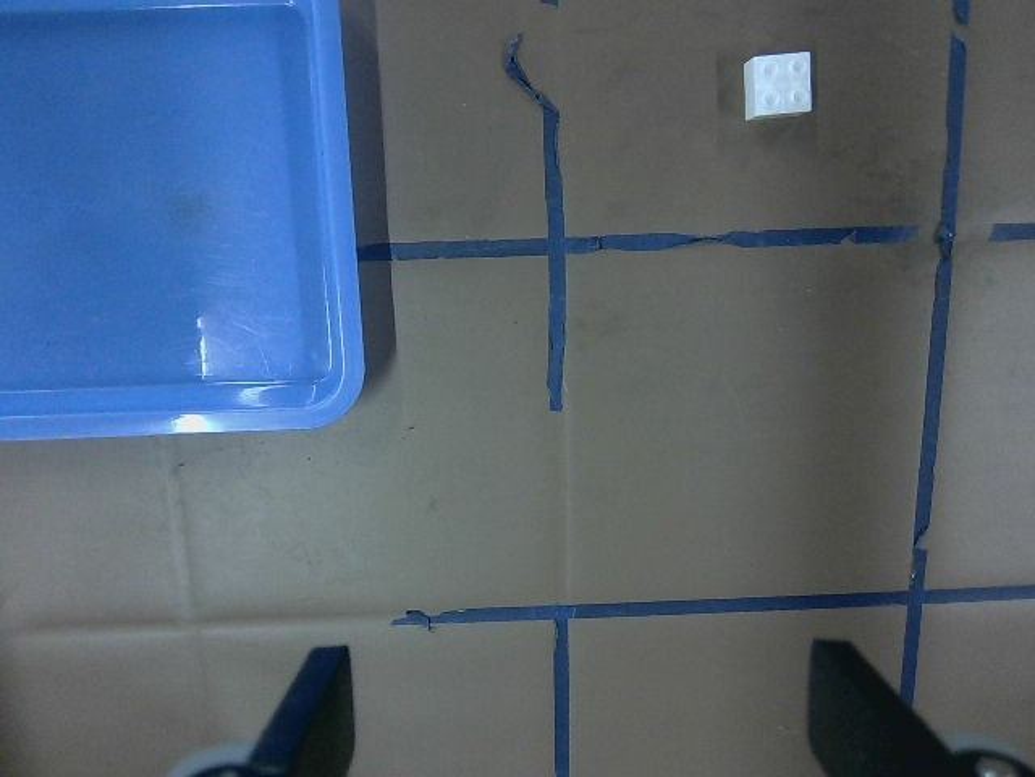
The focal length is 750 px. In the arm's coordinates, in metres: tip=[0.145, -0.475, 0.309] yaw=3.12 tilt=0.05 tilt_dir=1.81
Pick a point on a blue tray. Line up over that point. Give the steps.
Blue tray: pixel (181, 290)
Where the gripper would land: (535, 411)
Error right in the picture ~ -0.214 m
Error up in the picture ~ 0.077 m
Picture right, in the arm's axes = (cos(yaw), sin(yaw)) = (cos(3.12), sin(3.12)) = (-1.000, 0.022)
Picture up, in the arm's axes = (-sin(yaw), cos(yaw)) = (-0.022, -1.000)
Move = error right * picture right + error up * picture up = -0.214 * (-1.000, 0.022) + 0.077 * (-0.022, -1.000) = (0.212, -0.082) m
Goal = tip + move = (0.145, -0.475) + (0.212, -0.082) = (0.357, -0.557) m
Distance to move = sqrt(0.212**2 + (-0.082)**2) = 0.227 m
Lined up before moving (within 0.02 m)? 0.227 >= 0.02, so no
